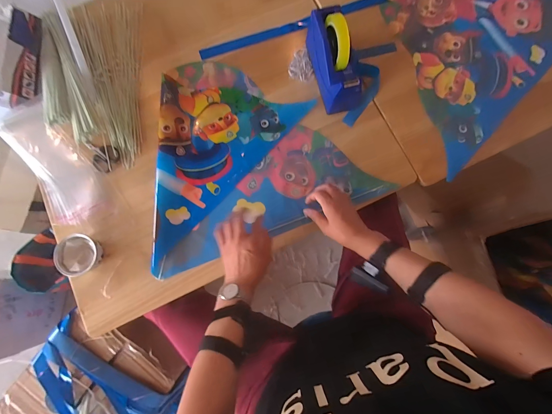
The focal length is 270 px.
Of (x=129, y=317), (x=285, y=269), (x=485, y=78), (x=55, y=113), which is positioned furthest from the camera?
(x=285, y=269)

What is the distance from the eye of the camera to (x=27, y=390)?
730 mm

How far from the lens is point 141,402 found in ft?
2.393

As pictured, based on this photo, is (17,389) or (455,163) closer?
(455,163)

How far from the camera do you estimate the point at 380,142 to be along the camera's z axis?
2.114 ft

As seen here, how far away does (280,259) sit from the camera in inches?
43.85

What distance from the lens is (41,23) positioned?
25.02 inches

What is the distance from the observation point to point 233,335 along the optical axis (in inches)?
16.63

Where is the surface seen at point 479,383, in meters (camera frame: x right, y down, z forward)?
(0.186, 0.162, 0.245)

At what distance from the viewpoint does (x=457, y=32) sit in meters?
0.689

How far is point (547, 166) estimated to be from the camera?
88.0 centimetres

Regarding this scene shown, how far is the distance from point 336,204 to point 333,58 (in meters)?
0.320

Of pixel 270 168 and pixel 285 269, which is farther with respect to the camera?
pixel 285 269

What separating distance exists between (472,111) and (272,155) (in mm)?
504

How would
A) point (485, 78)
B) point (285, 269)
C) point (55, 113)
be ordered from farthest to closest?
point (285, 269), point (485, 78), point (55, 113)

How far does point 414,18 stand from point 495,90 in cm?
27.9

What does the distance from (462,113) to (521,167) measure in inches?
21.66

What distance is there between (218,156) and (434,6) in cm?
69.6

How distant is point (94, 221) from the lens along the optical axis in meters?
0.596

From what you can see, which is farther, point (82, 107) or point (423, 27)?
point (423, 27)

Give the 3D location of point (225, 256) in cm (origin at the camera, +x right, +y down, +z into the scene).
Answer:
(-9.8, 9.7, 52.2)

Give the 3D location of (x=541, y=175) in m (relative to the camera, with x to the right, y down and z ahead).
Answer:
(0.907, -0.106, 0.912)

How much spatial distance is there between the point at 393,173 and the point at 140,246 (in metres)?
0.599
